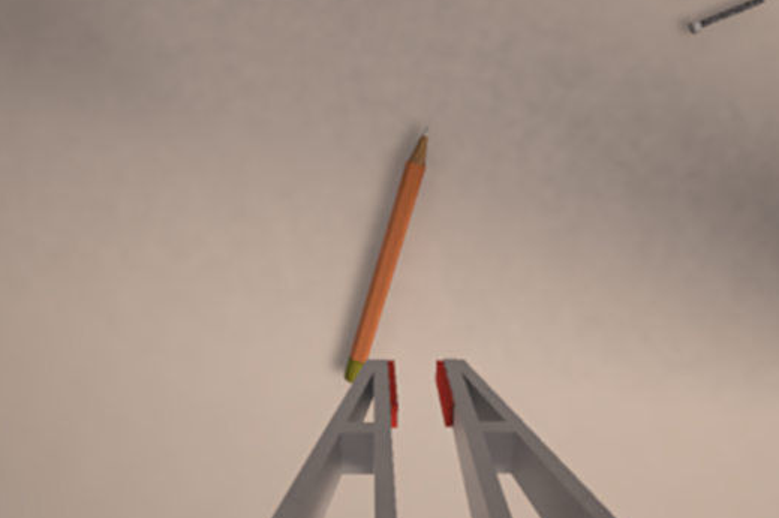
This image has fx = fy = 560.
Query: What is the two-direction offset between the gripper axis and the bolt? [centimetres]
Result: Right by 11.6 cm; up by 8.5 cm.
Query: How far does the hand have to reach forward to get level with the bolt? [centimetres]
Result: 11.1 cm.
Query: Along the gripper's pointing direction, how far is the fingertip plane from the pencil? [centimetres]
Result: 11.6 cm.
